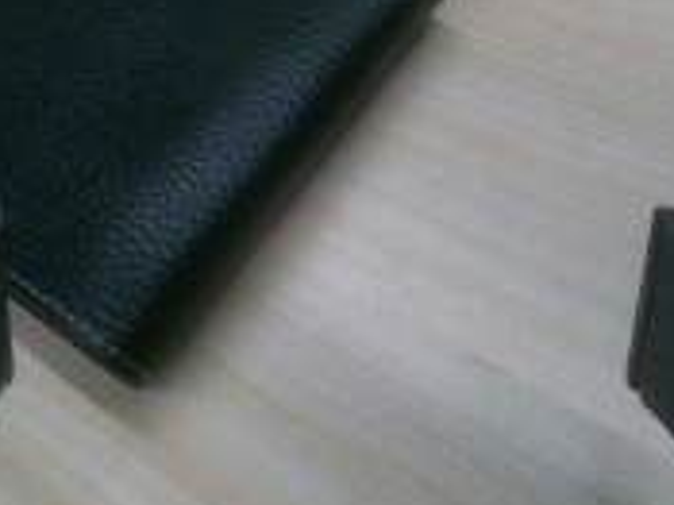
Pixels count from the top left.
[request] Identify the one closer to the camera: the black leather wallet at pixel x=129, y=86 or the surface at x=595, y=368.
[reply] Pretty sure it's the surface at x=595, y=368.
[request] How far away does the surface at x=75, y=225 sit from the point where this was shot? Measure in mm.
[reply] It's about 149 millimeters away.
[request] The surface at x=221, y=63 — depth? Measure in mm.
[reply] 161 millimeters from the camera.
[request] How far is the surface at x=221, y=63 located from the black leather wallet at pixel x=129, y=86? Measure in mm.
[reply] approx 20 millimeters
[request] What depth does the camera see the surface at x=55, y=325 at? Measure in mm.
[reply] Roughly 144 millimeters from the viewpoint.
